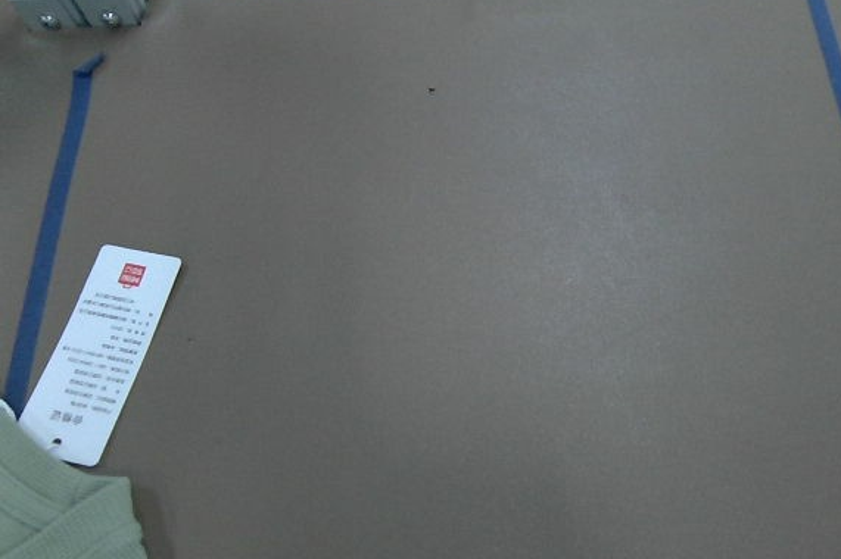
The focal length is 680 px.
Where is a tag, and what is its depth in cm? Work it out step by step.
Position in the image: (80, 394)
Opposite edges: (53, 454), (142, 251)
Size in the image = √((142 - 53)² + (454 - 251)²) = 222 px
Real size ≈ 9.8 cm
Depth = focal length × real size / size in the image = 680 × 9.8 / 222 = 30.0 cm
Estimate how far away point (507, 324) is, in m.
0.306
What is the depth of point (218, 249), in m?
0.322
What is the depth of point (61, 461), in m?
0.283
